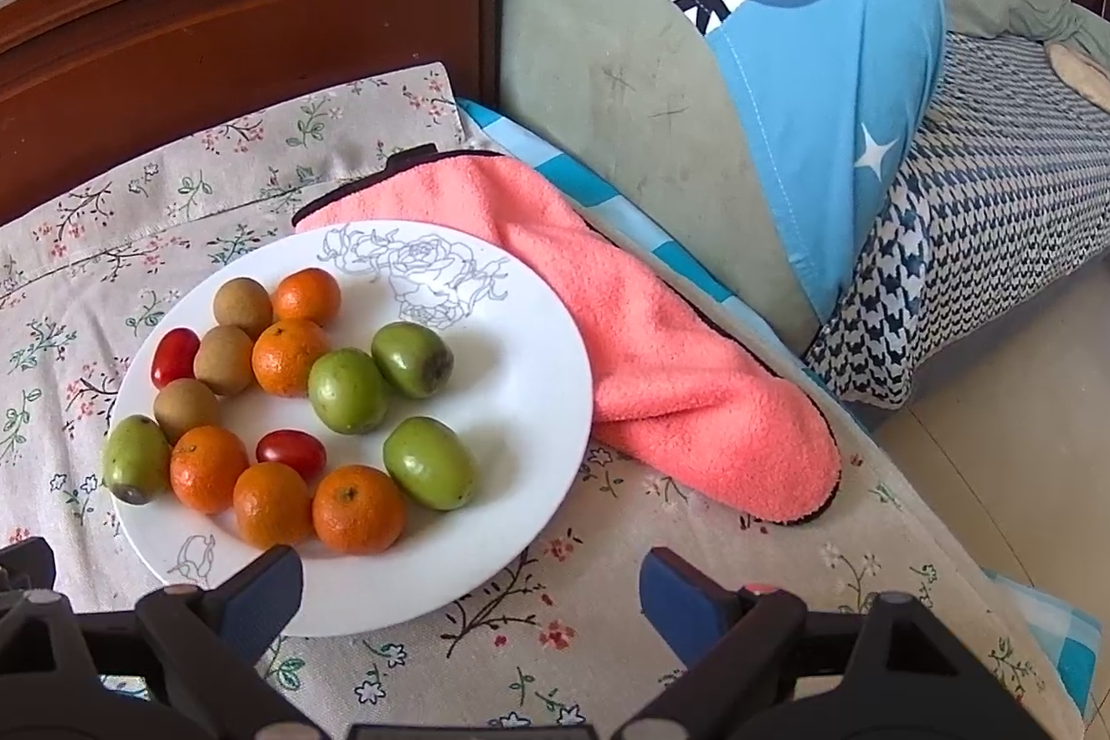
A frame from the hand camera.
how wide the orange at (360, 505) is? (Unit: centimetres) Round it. 3 cm
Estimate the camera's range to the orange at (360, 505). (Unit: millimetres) 199 mm
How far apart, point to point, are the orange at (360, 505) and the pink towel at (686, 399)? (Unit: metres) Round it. 0.13 m
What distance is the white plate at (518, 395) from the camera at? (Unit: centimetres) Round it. 25 cm
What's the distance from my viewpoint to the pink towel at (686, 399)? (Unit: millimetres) 226 mm
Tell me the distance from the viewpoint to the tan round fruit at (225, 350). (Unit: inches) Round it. 10 in
